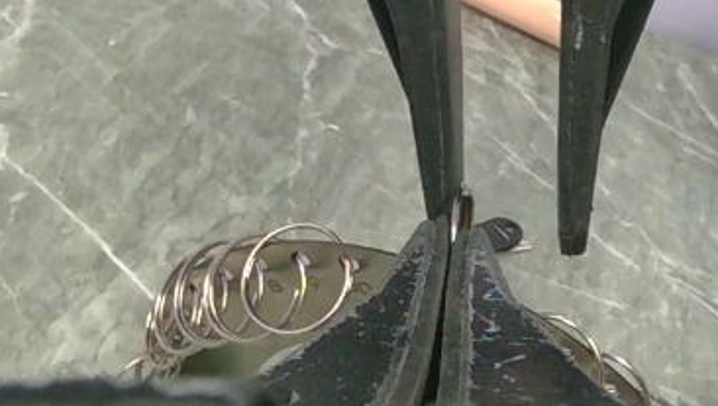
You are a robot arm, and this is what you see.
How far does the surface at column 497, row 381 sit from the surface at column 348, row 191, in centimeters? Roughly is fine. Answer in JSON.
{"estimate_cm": 41}
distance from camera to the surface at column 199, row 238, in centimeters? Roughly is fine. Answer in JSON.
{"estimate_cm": 45}
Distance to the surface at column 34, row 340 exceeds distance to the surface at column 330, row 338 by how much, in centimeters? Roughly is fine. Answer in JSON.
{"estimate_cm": 30}
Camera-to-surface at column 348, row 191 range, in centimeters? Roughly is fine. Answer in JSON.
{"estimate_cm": 49}
